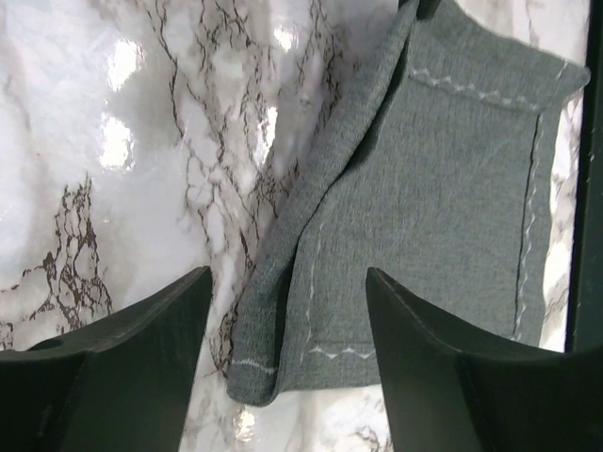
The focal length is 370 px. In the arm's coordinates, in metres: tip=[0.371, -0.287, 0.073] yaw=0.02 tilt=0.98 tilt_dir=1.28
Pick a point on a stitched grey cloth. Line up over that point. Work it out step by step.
Stitched grey cloth: at (436, 202)
Going straight down, the gripper lands at: (253, 269)
Gap right in the image ≈ 0.132 m
Gap up in the image ≈ 0.040 m
Image right, in the arm's axes = (cos(yaw), sin(yaw)) = (cos(0.02), sin(0.02)) = (1.000, 0.020)
Image up, in the arm's axes = (-sin(yaw), cos(yaw)) = (-0.020, 1.000)
Move = gap right · image right + gap up · image up = 0.132 · (1.000, 0.020) + 0.040 · (-0.020, 1.000) = (0.131, 0.043) m
New position = tip + move = (0.371, -0.287) + (0.131, 0.043) = (0.502, -0.244) m
Length of the move = √(0.131² + 0.043²) = 0.138 m
Already lined up (within 0.02 m)? 0.138 ≥ 0.02, so no
